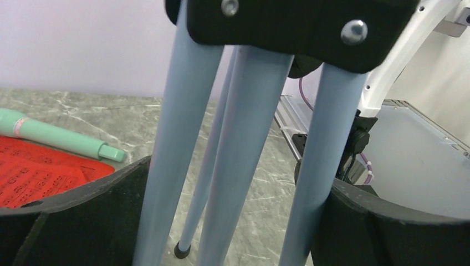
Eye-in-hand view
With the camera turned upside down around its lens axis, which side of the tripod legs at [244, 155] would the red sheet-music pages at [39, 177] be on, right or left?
right
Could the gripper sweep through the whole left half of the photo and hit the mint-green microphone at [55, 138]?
yes
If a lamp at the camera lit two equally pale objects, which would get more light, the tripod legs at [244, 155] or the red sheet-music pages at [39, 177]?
the tripod legs
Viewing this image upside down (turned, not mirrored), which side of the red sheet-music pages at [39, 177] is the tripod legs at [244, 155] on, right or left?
left
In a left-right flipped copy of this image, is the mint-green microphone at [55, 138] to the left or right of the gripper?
right
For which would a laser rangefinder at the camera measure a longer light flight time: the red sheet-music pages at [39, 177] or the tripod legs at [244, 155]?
the red sheet-music pages
